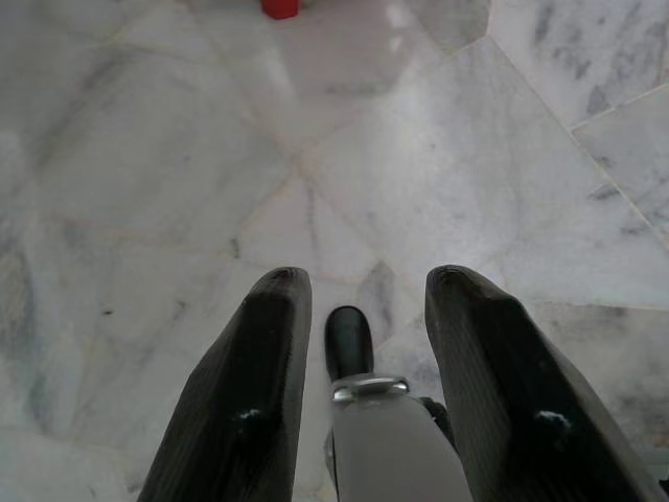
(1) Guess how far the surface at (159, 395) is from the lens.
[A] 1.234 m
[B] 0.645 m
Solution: [B]
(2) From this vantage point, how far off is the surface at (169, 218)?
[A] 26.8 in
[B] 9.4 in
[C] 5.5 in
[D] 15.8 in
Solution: [A]
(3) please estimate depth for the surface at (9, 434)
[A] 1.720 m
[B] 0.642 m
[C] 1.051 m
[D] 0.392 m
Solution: [B]
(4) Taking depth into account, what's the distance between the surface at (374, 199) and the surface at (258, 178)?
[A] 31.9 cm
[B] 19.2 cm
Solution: [B]
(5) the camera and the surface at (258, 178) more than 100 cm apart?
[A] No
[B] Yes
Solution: [A]
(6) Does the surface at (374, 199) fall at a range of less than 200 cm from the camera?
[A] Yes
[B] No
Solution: [A]
